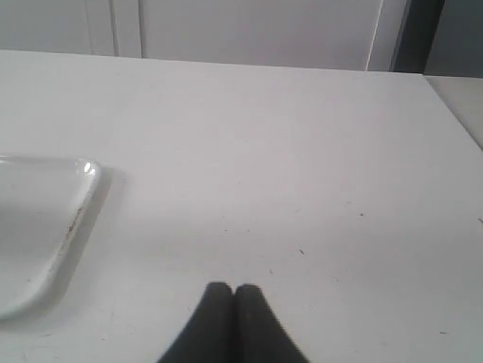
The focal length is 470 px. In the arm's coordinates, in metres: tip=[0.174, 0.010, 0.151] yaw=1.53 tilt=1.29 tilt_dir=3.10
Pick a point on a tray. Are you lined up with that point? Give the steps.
Tray: pixel (46, 254)
Going straight down, the gripper lands: below the image
Error right in the image ≈ -0.136 m
Error up in the image ≈ 0.181 m
Image right, in the arm's axes = (cos(yaw), sin(yaw)) = (cos(1.53), sin(1.53)) = (0.041, 0.999)
Image up, in the arm's axes = (-sin(yaw), cos(yaw)) = (-0.999, 0.041)
Move = error right × image right + error up × image up = -0.136 × (0.041, 0.999) + 0.181 × (-0.999, 0.041) = (-0.186, -0.128) m
New position = tip + move = (0.174, 0.010) + (-0.186, -0.128) = (-0.012, -0.118) m
Distance to move = √((-0.186)² + (-0.128)²) = 0.226 m
Lined up (within 0.02 m)? 0.226 ≥ 0.02, so no
